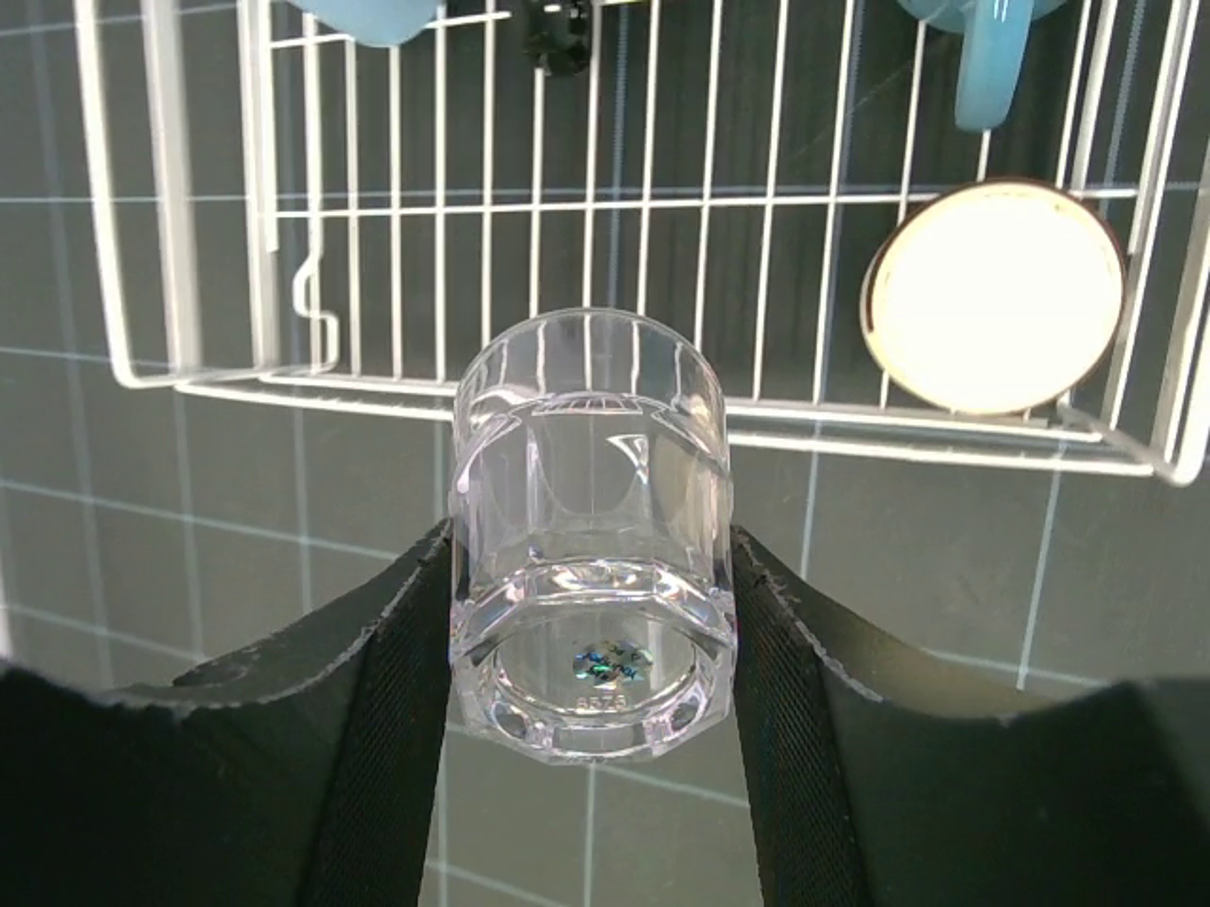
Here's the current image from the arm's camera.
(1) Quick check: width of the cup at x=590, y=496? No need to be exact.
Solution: 5cm
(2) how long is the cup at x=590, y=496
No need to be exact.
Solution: 9cm
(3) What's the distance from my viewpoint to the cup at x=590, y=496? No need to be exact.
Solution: 13cm
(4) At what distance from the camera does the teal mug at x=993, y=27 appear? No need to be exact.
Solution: 21cm
